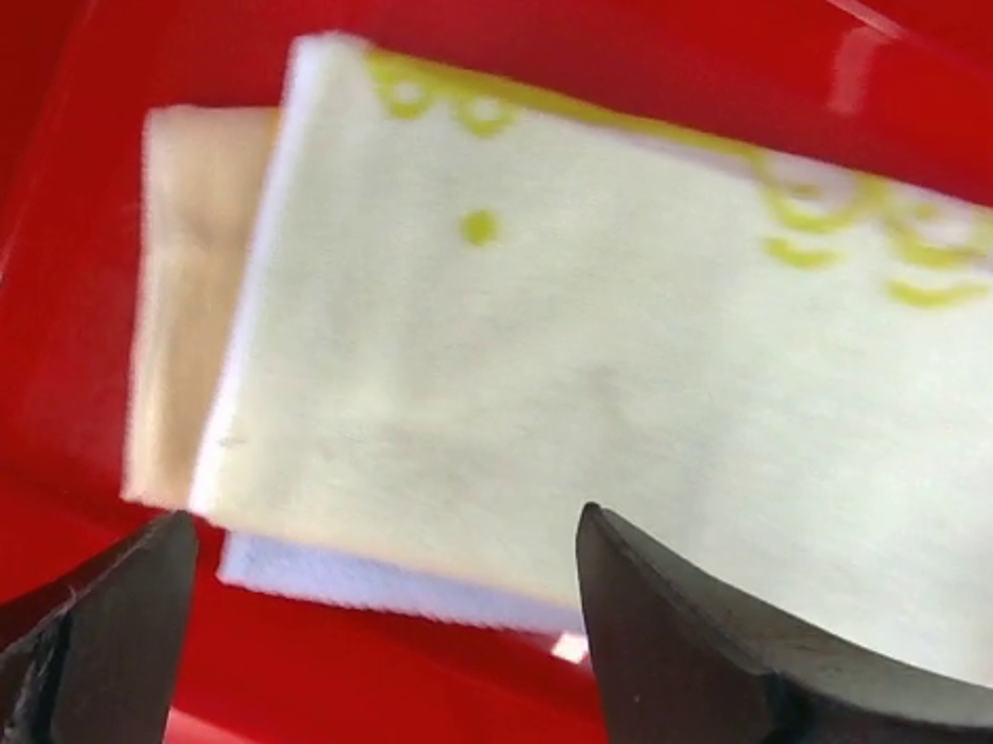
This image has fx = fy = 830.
What's the along-axis gap between the gripper tips and the pale towel located at (517, 317)? Give it in m. A rough figure will do. Leave out the unit. -> 0.08
State the lateral offset of the pale towel located at (517, 317) with respect to the gripper tips. Give it in m. A rough figure will do. -> 0.04 right
